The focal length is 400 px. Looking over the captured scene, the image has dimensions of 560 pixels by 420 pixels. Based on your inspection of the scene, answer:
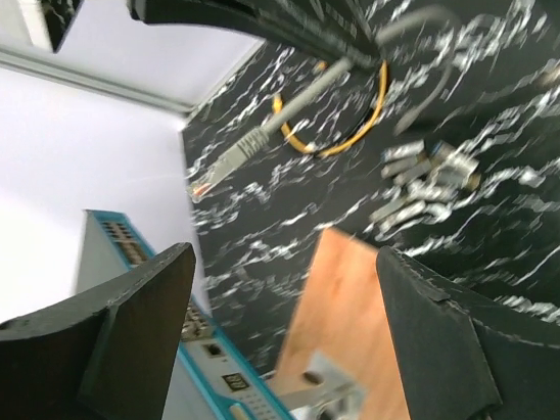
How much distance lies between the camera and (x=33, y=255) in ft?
2.096

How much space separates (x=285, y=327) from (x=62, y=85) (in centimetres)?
64.1

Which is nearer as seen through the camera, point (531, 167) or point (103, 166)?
point (531, 167)

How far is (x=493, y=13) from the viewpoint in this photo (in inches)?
17.64

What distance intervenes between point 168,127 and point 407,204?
0.640 metres

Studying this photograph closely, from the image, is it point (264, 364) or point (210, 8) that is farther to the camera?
point (264, 364)

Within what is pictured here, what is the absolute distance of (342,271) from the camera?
1.842 ft

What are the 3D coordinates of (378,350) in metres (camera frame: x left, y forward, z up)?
(-0.127, 0.509, -0.180)

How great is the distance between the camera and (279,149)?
69.7 centimetres

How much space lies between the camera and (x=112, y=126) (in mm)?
840

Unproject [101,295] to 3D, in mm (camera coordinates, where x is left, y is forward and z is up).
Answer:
(43, 96, -21)

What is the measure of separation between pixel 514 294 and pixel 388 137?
24.8cm

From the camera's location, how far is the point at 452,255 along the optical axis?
46.2cm

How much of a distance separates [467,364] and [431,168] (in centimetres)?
44.2

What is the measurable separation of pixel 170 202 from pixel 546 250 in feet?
2.270

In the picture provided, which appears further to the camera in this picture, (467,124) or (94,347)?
(467,124)

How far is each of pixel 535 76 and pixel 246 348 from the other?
1.959 feet

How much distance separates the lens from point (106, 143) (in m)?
0.814

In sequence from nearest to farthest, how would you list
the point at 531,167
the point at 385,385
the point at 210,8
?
1. the point at 210,8
2. the point at 531,167
3. the point at 385,385

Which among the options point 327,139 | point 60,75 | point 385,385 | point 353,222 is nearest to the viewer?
point 385,385

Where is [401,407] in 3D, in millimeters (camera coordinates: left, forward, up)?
(-148, 482, -242)

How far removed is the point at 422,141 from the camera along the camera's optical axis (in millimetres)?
496

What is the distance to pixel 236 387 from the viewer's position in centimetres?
24.7
